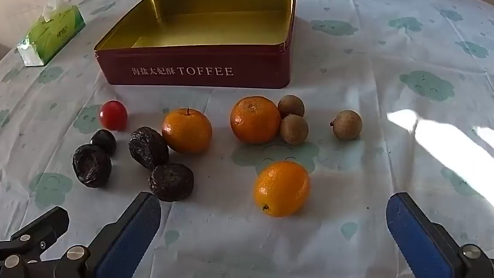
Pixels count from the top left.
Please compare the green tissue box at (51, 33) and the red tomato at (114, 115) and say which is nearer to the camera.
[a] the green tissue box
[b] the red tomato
b
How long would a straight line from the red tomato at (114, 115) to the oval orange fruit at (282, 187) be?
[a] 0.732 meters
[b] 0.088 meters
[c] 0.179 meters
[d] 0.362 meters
c
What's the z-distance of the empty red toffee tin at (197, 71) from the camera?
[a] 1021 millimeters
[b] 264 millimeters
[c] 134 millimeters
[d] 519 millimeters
b
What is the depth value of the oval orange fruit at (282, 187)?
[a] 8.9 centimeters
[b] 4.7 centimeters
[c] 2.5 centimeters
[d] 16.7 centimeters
d
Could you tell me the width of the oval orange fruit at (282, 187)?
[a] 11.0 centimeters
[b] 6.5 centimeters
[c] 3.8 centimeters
c
